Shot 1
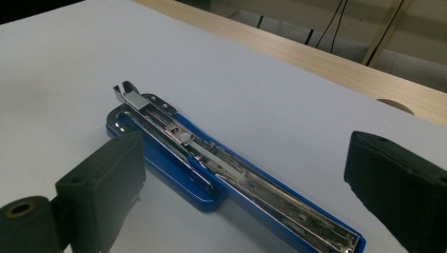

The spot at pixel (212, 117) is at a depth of 230 mm.
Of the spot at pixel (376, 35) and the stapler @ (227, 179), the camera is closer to the stapler @ (227, 179).
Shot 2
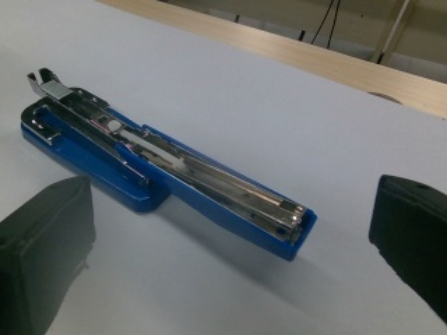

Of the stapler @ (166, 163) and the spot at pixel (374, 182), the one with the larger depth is the spot at pixel (374, 182).
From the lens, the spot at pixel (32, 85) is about 206 mm away.
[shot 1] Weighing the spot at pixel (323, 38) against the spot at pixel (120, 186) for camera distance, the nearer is the spot at pixel (120, 186).
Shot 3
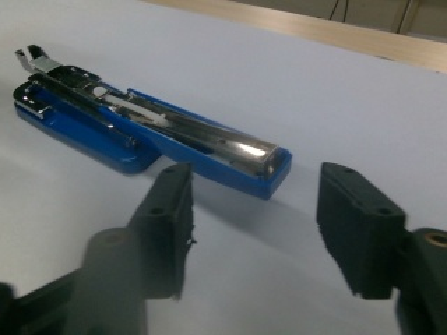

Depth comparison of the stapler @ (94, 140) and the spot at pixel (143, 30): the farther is the spot at pixel (143, 30).
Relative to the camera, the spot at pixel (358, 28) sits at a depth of 342 mm.
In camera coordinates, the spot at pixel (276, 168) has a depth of 133 mm.
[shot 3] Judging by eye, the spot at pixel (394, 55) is 298 mm from the camera.
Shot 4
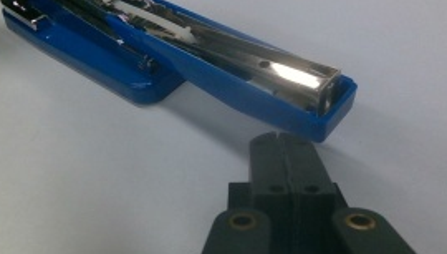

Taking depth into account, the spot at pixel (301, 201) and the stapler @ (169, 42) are 103 mm apart.
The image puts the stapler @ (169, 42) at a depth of 154 mm.
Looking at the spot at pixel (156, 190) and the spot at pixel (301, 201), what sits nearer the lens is the spot at pixel (301, 201).
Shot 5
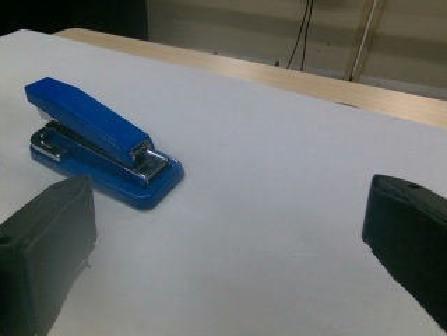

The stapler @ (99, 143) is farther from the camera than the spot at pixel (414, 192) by 124 mm.
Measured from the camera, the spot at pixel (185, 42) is 1574 mm away.
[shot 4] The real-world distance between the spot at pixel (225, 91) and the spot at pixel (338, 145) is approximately 53 mm.
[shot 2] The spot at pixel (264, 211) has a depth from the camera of 137 mm.
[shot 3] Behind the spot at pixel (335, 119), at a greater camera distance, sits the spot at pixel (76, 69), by 35 mm.
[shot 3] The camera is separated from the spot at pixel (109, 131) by 187 mm.
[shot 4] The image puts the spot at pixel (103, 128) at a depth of 167 mm.
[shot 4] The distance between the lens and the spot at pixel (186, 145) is 156 mm.
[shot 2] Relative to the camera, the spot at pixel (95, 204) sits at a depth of 181 mm.
